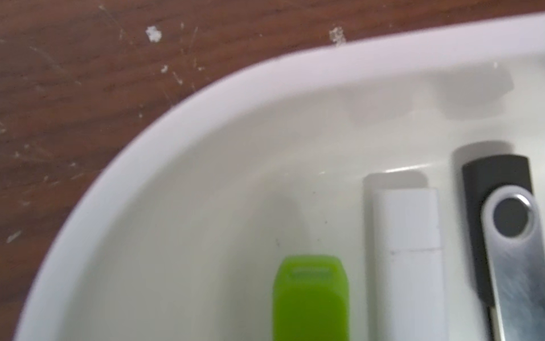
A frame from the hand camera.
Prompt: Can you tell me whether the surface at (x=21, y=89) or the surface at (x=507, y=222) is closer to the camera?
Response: the surface at (x=507, y=222)

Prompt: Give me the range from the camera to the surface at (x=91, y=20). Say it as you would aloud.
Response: one hundred nineteen millimetres

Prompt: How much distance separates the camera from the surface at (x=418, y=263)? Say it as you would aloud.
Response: one hundred six millimetres

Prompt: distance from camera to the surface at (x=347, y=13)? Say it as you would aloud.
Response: one hundred thirteen millimetres

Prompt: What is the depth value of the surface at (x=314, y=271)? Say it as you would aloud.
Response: eighty-seven millimetres

